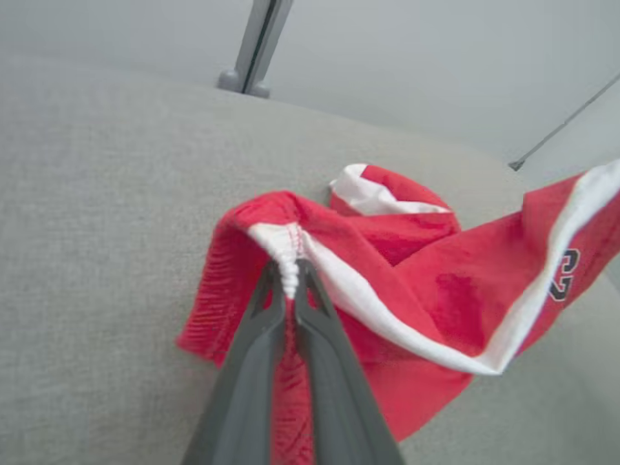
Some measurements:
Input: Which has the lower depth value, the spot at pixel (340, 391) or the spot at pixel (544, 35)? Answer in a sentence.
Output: It's the spot at pixel (340, 391).
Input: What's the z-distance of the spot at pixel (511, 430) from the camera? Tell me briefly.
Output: 246 mm or so.
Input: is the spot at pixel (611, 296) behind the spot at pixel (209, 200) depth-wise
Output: yep
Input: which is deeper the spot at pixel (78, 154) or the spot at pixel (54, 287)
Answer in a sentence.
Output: The more distant is the spot at pixel (78, 154).
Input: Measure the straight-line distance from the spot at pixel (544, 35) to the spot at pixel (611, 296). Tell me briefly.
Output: Straight line: 683 mm.
